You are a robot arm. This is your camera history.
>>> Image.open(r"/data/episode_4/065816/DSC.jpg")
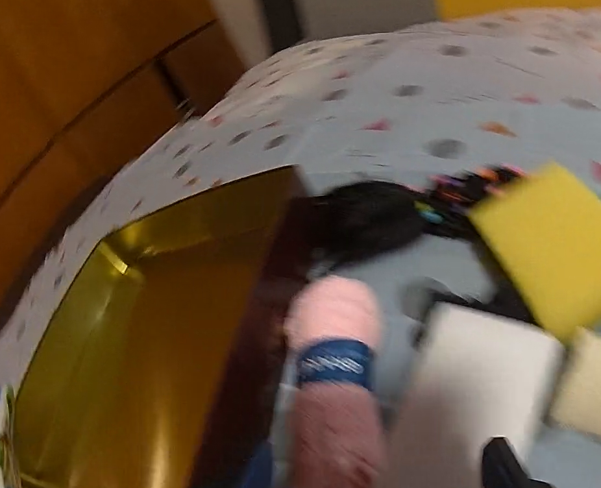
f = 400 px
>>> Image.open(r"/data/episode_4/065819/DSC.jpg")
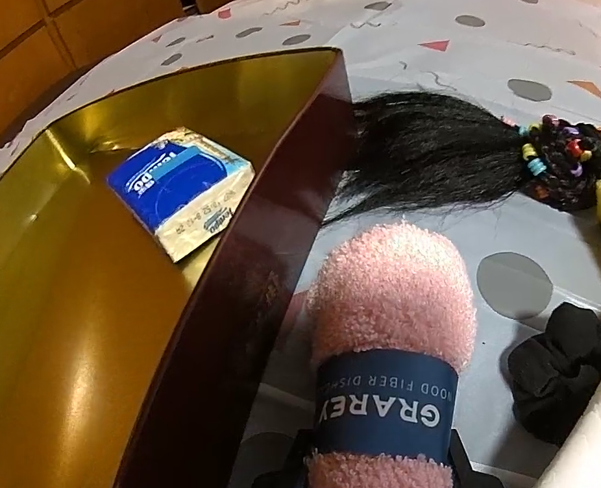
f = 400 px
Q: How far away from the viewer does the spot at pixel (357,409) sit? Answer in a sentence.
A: The distance between the lens and the spot at pixel (357,409) is 86 mm.
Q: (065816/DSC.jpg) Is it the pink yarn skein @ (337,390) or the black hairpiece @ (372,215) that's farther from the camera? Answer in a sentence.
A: Comparing the pink yarn skein @ (337,390) with the black hairpiece @ (372,215), the object at greater depth is the black hairpiece.
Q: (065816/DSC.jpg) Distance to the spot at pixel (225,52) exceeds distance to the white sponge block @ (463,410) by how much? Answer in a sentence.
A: Taking the white sponge block @ (463,410) as the reference, the spot at pixel (225,52) is farther away by 1299 mm.
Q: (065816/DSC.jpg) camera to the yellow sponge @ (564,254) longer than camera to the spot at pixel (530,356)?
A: yes
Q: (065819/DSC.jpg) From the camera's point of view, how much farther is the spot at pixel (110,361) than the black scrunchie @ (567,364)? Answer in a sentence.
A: The additional distance from the camera to the spot at pixel (110,361), beyond the black scrunchie @ (567,364), is 66 mm.
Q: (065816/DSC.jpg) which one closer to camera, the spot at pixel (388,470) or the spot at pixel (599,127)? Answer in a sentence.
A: From the camera's viewpoint, the closer of the spot at pixel (388,470) and the spot at pixel (599,127) is the spot at pixel (388,470).
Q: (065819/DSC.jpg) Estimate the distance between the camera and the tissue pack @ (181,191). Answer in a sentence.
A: Looking through the camera, the tissue pack @ (181,191) is about 173 mm away.
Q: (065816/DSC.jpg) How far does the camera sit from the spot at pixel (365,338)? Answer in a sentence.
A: The spot at pixel (365,338) appears at a camera distance of 194 mm.
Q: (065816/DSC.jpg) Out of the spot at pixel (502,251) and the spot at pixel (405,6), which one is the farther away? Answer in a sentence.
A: Of the two, the spot at pixel (502,251) and the spot at pixel (405,6), the farther is the spot at pixel (405,6).
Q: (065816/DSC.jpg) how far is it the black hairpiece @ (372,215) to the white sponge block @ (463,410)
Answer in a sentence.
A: The estimated distance from the white sponge block @ (463,410) to the black hairpiece @ (372,215) is 155 mm.
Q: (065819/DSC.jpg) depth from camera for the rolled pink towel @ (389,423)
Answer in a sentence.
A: The rolled pink towel @ (389,423) is at a depth of 82 mm.
